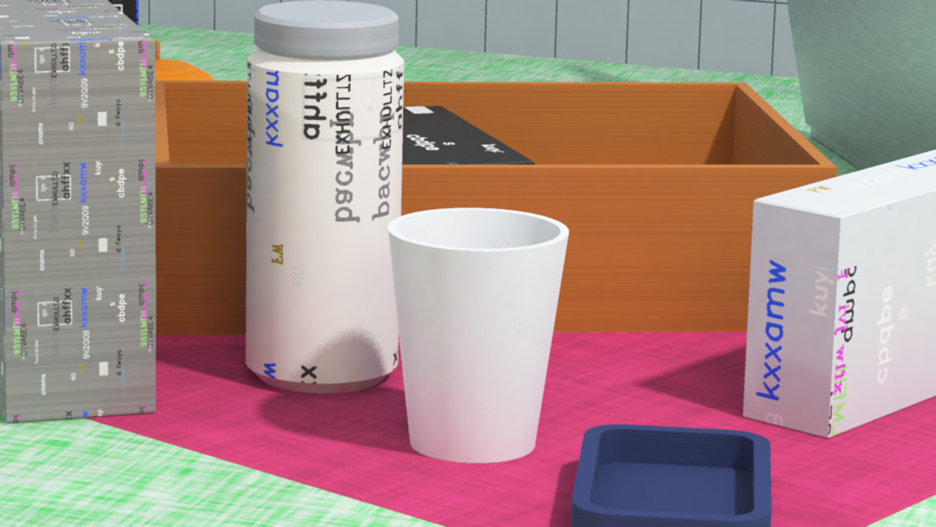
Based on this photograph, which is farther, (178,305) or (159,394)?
(178,305)

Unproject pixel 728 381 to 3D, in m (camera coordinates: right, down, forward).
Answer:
(0.110, 0.050, 1.242)

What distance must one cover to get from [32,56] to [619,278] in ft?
1.007

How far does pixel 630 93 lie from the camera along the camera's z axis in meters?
1.487

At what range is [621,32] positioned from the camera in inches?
77.06

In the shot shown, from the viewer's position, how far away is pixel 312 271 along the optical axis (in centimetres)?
119.2

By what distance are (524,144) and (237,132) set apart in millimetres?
145

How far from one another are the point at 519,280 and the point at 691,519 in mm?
131

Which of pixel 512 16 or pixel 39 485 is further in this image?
pixel 512 16

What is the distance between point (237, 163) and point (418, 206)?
0.683 ft

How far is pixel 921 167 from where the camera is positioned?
1.234m

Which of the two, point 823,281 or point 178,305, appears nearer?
point 823,281

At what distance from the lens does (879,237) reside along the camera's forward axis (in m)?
1.170

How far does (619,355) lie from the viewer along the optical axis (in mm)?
1277

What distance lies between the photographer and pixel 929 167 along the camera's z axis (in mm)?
1236

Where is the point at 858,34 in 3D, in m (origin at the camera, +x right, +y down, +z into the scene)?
(0.211, -0.123, 1.594)

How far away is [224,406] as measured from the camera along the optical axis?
1190 millimetres
